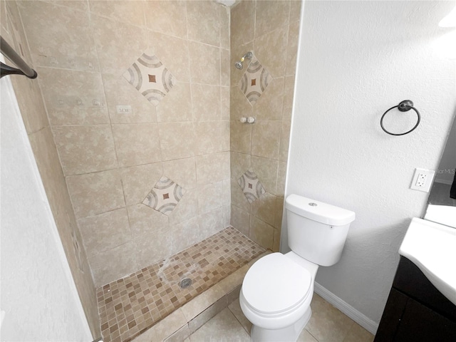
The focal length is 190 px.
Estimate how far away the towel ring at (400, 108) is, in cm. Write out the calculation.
Endpoints: (382, 130), (418, 110)
Physical span ≈ 19.2 cm
Apparent span = √((418 − 382)² + (130 − 110)²) = 41 px
Distance = focal length × physical span ÷ apparent span = 190 × 19.2 ÷ 41 = 89.0 cm
